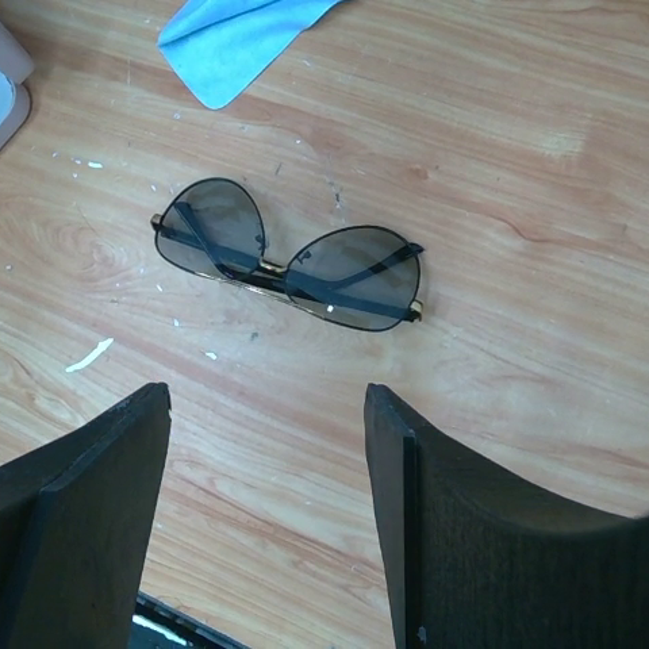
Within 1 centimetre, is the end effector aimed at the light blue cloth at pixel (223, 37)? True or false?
false
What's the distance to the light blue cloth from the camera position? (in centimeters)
about 30.3 centimetres
